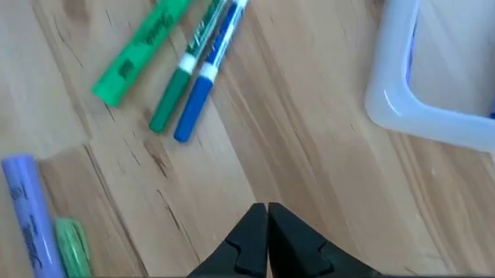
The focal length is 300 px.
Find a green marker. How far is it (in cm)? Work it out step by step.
Pixel: (121, 74)
Opposite edges: (132, 39), (153, 54)
Apparent size = sqrt((153 - 132)**2 + (54 - 39)**2) = 26 px
Physical size ~ 1.7 cm
Distance from the camera = focal length * physical size / apparent size = 300 * 1.7 / 26 = 19.6 cm
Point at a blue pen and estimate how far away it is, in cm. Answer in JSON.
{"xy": [206, 78], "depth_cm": 20.0}
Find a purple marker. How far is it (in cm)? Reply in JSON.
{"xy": [20, 167], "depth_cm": 19.2}
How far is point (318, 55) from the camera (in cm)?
21.1
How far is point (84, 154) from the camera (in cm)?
20.6
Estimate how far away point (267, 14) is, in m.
0.214
